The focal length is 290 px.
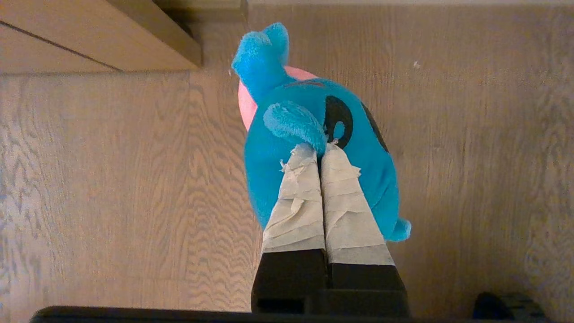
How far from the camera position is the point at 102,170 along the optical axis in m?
0.579

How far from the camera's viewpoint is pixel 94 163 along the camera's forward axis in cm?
57.9

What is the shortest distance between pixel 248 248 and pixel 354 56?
418 mm

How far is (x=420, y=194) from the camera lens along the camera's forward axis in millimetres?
546

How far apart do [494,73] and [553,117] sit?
0.133m

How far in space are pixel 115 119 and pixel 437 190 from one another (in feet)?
2.091

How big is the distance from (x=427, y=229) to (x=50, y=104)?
2.545 ft

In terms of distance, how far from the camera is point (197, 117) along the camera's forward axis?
561 millimetres

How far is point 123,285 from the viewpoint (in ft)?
1.955

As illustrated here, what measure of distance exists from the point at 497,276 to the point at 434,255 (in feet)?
0.409

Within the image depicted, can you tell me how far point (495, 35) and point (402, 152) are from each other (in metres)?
0.266

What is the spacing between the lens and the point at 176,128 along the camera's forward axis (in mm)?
564

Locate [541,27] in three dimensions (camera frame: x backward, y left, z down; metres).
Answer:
(-0.515, -0.452, -0.245)

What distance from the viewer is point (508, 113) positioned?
1.730ft

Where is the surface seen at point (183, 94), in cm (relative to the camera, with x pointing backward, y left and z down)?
(-55.9, 20.0, -13.7)

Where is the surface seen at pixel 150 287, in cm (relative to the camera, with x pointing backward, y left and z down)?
(-59.2, 28.1, 25.0)

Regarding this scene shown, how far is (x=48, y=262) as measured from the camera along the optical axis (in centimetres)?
60.2

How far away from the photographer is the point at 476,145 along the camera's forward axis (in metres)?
0.534
